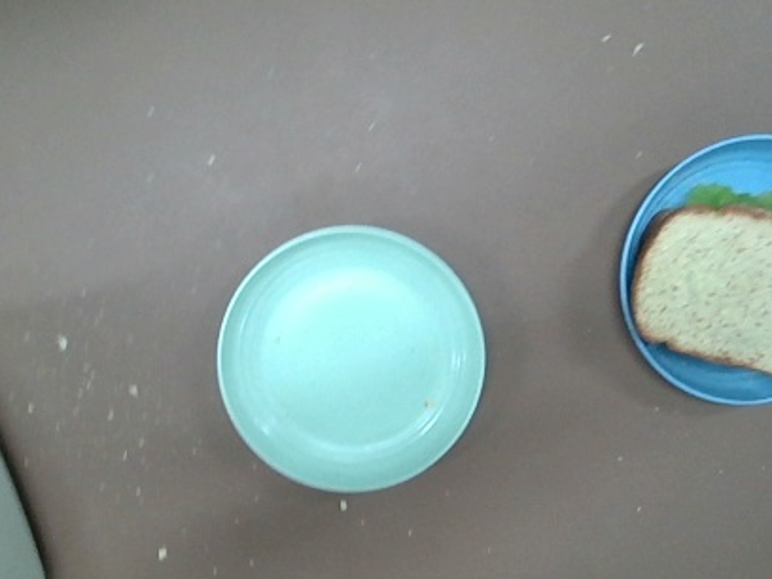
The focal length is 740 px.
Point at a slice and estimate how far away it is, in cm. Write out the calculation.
Pixel: (740, 286)
Edges: (727, 364), (766, 212)
Apparent span = √((766 - 727)² + (364 - 212)²) = 157 px
True span ≈ 10.8 cm
Depth = focal length · true span / apparent span = 740 · 10.8 / 157 = 50.9 cm
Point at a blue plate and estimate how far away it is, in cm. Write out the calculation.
Pixel: (350, 343)
Edges: (218, 358), (483, 358)
Apparent span = 483 - 218 = 265 px
True span ≈ 19.7 cm
Depth = focal length · true span / apparent span = 740 · 19.7 / 265 = 55.0 cm
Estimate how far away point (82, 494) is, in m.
0.580
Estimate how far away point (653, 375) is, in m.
0.571
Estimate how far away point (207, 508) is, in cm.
58.3
